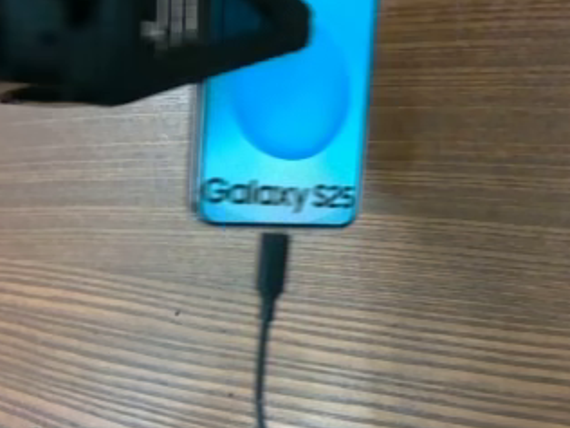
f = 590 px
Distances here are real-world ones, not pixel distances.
The spot at pixel (215, 130) and the spot at pixel (424, 58) sit about 10.2 centimetres from each other.
Relative to the camera, the spot at pixel (432, 351) sits at a depth of 26.2 centimetres.
Going straight from the spot at pixel (22, 389) to the spot at pixel (179, 304) covers 14.4 centimetres.
The z-distance from the camera to the spot at pixel (533, 214) is 23.8 centimetres.
